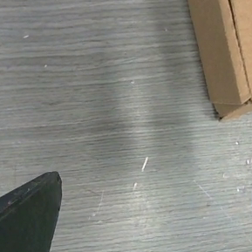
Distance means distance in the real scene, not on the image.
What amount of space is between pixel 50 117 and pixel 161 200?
0.319 feet

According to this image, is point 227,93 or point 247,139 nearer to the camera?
point 227,93

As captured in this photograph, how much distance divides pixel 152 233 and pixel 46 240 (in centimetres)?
12.9

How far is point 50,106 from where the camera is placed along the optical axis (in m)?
0.234

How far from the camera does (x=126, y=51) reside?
9.23 inches

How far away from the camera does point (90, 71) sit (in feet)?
0.768

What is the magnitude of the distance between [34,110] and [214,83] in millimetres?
120

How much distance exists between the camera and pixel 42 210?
13.0 cm

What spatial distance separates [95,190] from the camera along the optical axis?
241mm

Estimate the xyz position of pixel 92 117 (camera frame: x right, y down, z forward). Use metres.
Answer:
(-0.023, -0.006, 0.237)

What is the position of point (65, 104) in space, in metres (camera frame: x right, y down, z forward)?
(-0.040, -0.014, 0.235)

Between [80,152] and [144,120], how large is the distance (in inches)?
1.92

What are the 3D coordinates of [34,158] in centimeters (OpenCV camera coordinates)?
(-6.1, 2.2, 23.7)

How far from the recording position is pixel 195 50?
9.35 inches

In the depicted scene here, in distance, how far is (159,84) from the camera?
0.780ft

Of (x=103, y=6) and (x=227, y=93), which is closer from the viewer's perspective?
(x=227, y=93)

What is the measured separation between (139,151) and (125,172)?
1.8 centimetres

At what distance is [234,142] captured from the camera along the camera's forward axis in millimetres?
245

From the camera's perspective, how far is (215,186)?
0.810 feet
